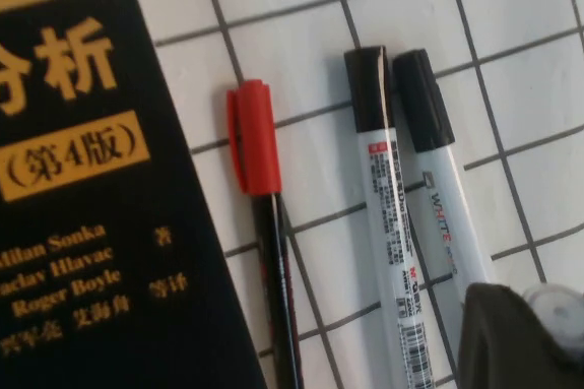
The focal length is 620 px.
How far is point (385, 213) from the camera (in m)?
0.23
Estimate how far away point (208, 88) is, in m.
0.23
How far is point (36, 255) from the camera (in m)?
0.18
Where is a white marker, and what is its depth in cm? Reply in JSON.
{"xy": [396, 263], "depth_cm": 23.6}
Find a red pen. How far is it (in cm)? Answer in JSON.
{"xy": [249, 104], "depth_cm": 22.1}
